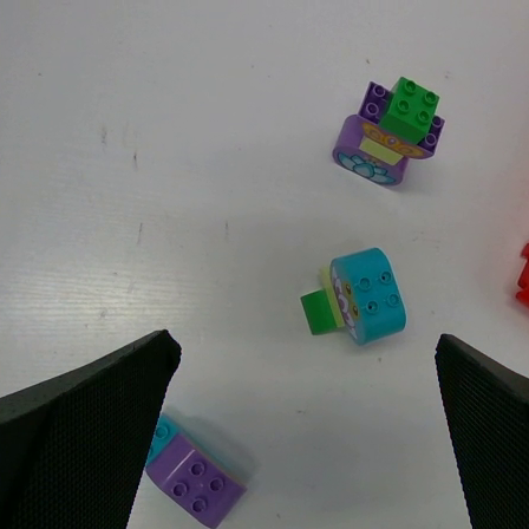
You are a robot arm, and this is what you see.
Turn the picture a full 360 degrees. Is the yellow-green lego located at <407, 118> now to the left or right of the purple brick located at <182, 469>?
right
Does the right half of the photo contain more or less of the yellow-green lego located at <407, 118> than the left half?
more
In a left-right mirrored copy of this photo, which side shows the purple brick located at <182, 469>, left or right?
right
